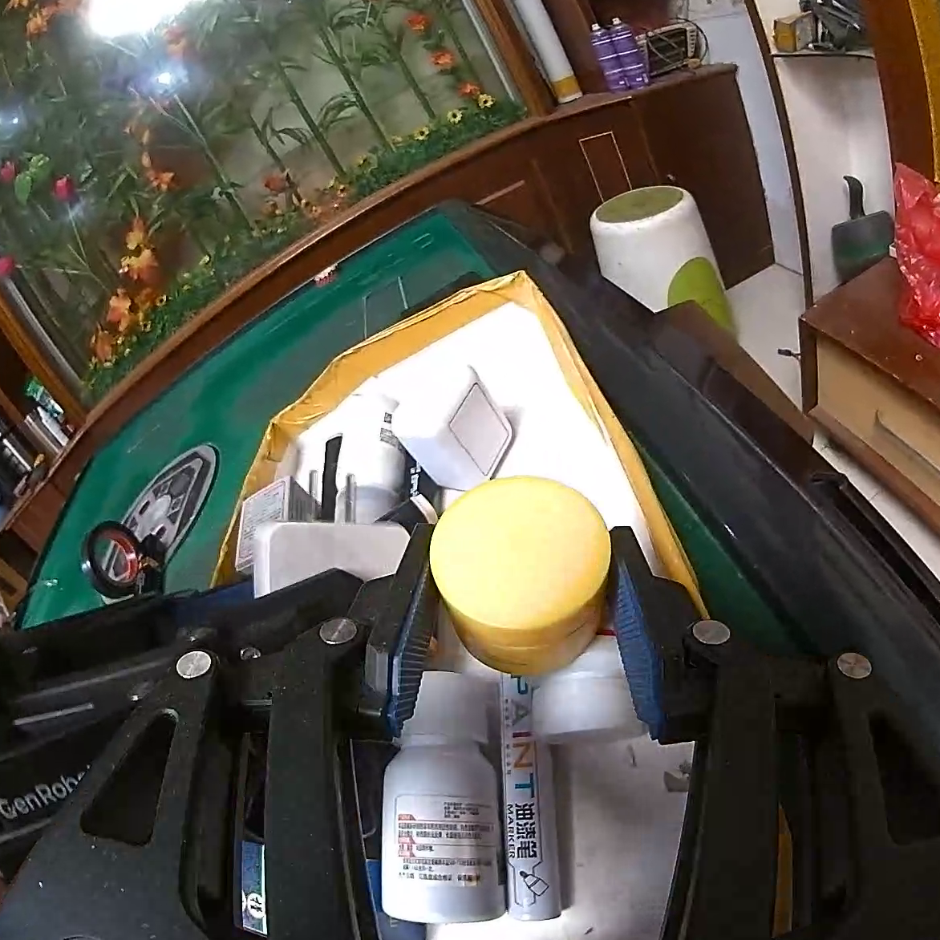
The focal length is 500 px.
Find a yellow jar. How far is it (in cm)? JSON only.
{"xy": [520, 568], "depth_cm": 10.1}
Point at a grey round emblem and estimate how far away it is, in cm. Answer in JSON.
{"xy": [167, 496], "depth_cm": 39.6}
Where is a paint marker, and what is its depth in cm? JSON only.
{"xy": [524, 788], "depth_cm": 11.2}
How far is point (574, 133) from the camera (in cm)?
124.2
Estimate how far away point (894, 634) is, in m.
0.113
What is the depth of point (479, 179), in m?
1.279
